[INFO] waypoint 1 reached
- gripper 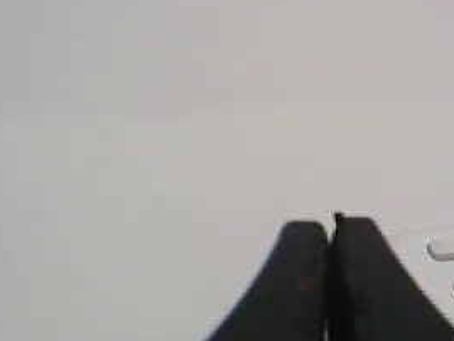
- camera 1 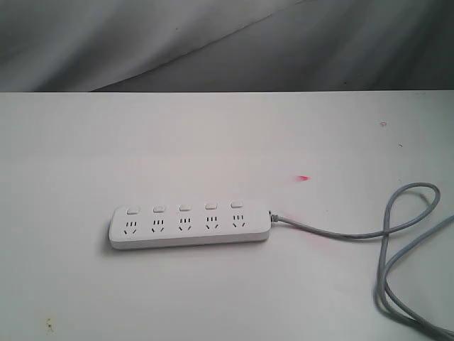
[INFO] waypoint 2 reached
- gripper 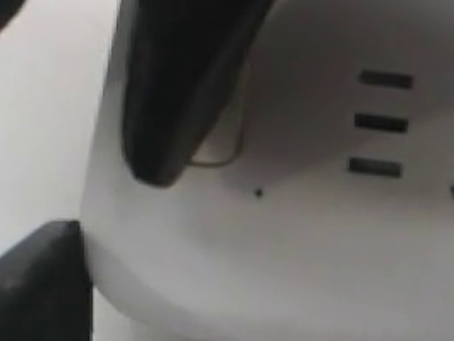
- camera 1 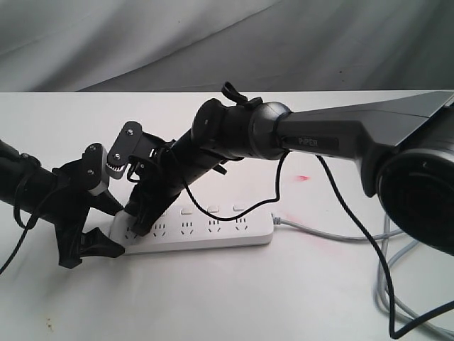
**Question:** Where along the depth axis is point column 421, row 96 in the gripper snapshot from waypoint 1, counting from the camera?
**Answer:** 54.0 cm.

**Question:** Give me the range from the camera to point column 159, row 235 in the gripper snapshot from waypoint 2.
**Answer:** 11.1 cm.

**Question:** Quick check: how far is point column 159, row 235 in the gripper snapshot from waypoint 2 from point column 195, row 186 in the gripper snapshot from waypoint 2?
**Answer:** 0.8 cm.

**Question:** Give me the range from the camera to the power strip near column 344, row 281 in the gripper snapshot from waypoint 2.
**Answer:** 10.6 cm.

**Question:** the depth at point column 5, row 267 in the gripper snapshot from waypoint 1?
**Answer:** 39.6 cm.

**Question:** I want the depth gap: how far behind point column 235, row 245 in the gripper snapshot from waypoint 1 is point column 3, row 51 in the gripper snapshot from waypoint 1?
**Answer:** 16.0 cm.

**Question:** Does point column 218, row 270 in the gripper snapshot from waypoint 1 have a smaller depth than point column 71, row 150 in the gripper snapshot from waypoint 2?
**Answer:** No.

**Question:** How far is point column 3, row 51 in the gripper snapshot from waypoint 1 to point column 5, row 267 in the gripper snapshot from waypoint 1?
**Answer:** 21.7 cm.

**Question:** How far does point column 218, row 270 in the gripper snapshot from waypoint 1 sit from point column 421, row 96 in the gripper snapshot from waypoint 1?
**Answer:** 21.9 cm.

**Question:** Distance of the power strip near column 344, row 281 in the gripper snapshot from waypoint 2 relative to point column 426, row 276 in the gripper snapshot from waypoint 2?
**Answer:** 1.0 cm.

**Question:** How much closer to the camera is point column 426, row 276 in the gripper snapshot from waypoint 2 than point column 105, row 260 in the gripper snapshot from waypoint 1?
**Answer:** 29.4 cm.

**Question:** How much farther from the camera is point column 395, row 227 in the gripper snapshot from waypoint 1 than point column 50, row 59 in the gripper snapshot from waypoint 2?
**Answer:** 26.6 cm.

